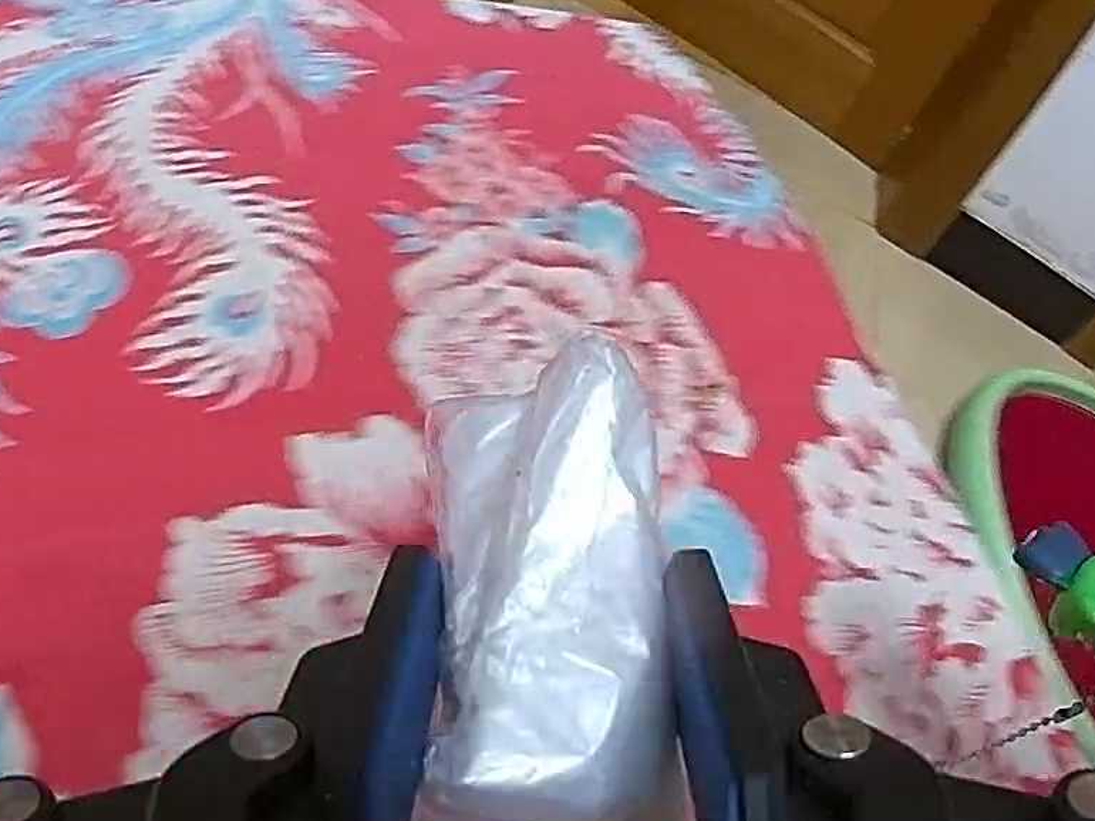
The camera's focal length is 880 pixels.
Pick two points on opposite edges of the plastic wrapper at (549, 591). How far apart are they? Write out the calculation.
Physical span ≈ 2.8 cm
Opposite edges: (448, 591), (661, 591)
Span in the image = 661 - 448 = 213 px
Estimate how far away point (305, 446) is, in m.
0.22
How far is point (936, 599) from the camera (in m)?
0.26
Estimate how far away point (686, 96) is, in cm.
41.6
